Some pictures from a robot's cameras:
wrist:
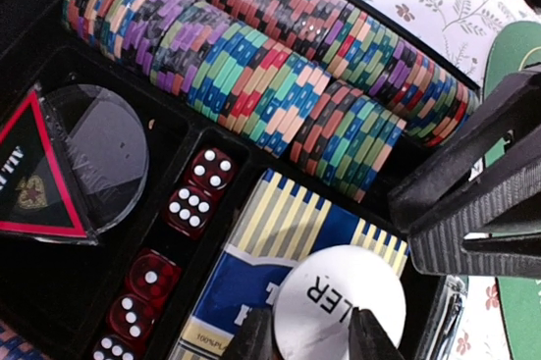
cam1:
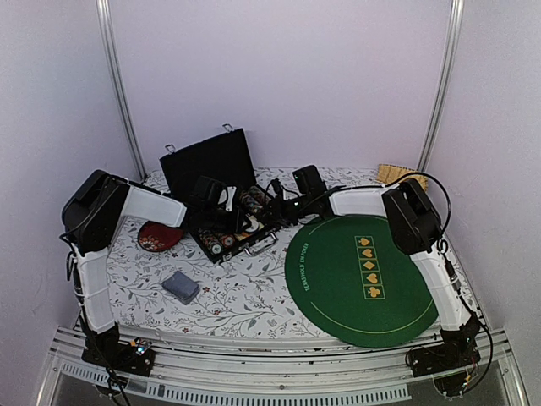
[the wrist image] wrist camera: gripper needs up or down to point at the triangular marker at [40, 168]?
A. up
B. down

A

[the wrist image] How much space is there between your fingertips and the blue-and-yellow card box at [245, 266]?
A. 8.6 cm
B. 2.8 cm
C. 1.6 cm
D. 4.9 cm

B

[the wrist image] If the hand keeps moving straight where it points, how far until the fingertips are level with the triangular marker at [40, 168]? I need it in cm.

1.5 cm

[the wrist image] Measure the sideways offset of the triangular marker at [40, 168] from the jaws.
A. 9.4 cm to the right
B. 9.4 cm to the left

B

